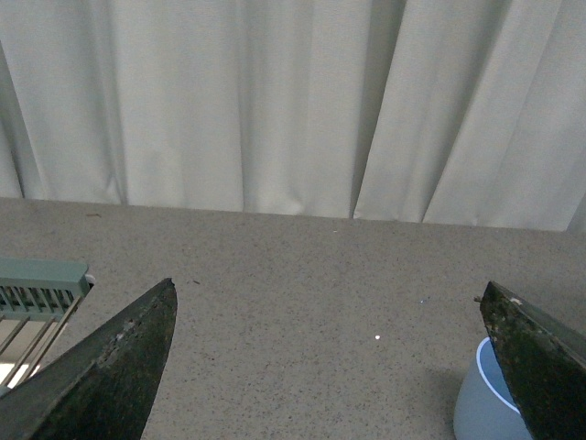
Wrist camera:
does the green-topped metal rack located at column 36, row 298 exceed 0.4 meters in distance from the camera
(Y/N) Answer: Y
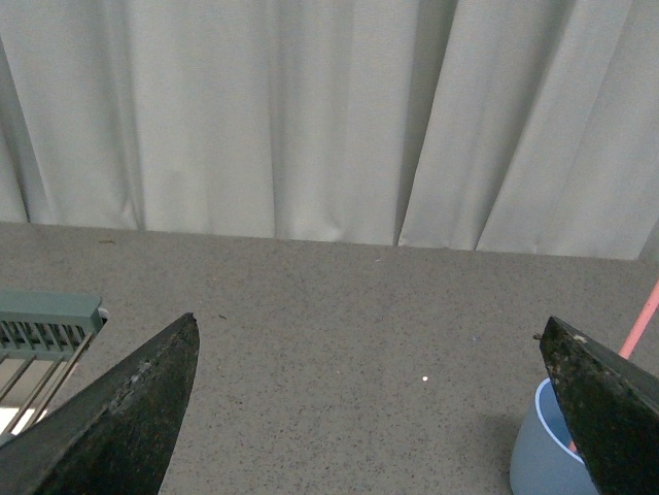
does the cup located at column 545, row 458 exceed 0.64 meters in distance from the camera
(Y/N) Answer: N
